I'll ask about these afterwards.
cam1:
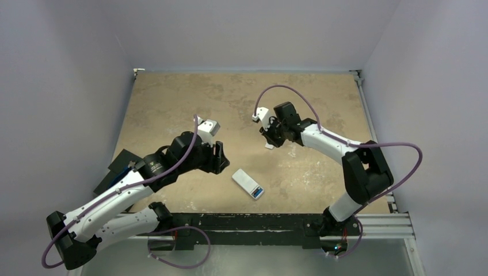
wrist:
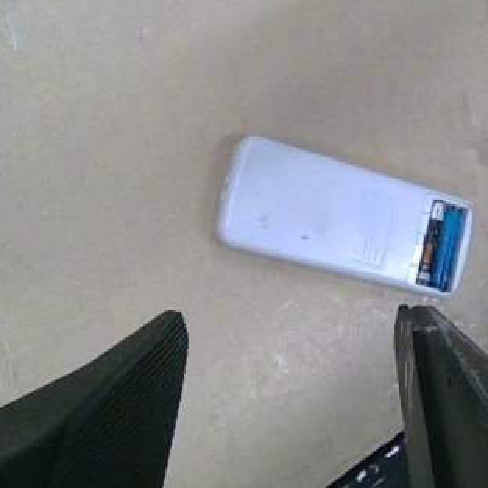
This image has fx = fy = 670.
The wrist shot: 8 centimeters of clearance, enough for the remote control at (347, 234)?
yes
